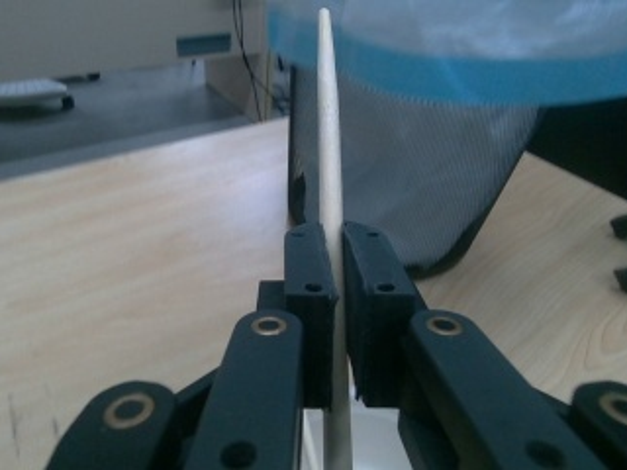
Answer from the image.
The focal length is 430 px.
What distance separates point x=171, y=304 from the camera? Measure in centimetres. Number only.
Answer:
33.1
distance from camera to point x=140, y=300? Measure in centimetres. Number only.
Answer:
33.0
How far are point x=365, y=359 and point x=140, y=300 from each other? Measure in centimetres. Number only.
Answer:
29.1
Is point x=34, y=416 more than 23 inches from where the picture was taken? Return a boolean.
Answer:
false
